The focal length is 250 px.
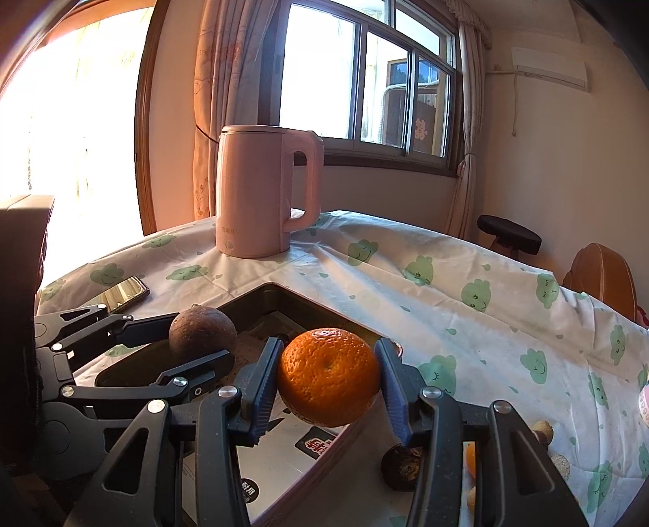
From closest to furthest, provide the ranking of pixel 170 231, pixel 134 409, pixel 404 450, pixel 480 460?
pixel 480 460, pixel 134 409, pixel 404 450, pixel 170 231

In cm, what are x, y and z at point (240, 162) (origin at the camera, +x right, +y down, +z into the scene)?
(-13.0, -17.4, 32.7)

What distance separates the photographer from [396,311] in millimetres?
282

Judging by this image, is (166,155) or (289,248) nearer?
(289,248)

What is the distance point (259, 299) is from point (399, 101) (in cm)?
183.4

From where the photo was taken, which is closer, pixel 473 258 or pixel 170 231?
pixel 473 258

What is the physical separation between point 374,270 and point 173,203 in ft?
3.062

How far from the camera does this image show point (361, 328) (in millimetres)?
200

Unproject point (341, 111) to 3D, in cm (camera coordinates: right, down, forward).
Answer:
(8.3, -98.5, 121.8)

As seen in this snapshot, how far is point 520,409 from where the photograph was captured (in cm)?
15.7

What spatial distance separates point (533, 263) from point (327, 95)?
2.207 meters

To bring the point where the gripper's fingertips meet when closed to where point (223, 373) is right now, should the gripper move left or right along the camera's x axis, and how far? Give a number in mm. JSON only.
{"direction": "left", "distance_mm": 65}

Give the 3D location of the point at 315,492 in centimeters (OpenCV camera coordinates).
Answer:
(-0.7, 13.5, 11.5)

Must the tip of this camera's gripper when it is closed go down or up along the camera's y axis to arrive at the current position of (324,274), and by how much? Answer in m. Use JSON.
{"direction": "up", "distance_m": 0.044}

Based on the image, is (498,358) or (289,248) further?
(289,248)

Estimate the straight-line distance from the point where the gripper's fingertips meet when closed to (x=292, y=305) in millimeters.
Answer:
125

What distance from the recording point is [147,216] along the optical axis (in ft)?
2.738

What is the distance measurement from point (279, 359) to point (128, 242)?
1.153 meters

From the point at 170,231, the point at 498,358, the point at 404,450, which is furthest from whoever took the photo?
the point at 170,231

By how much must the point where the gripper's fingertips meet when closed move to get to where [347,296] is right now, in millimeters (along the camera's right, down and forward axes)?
(25, -14, 185)

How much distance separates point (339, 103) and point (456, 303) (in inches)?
54.44

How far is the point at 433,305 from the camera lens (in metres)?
0.301

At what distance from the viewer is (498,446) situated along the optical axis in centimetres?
4.5

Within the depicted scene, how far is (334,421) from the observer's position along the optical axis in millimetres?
89

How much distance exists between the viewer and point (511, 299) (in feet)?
0.917

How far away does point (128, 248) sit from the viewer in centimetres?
33.8

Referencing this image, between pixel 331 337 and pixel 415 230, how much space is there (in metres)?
0.332
